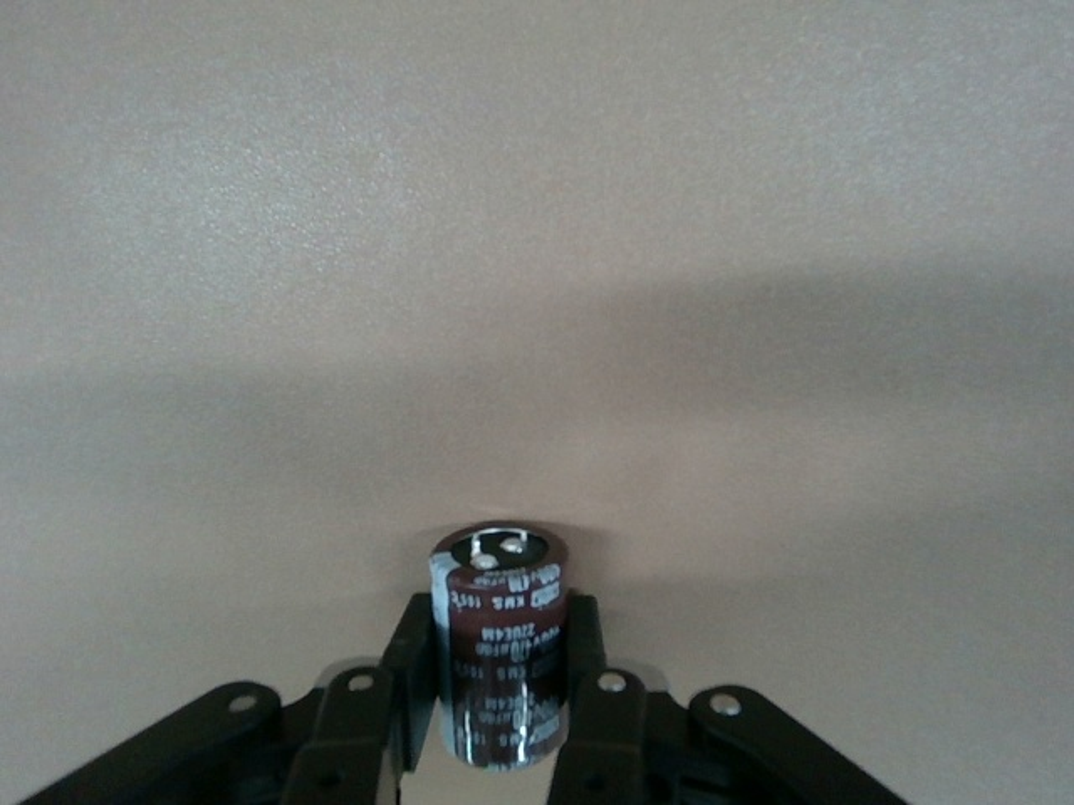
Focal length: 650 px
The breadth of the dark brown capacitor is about 3 centimeters.
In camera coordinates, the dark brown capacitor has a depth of 13 centimeters.
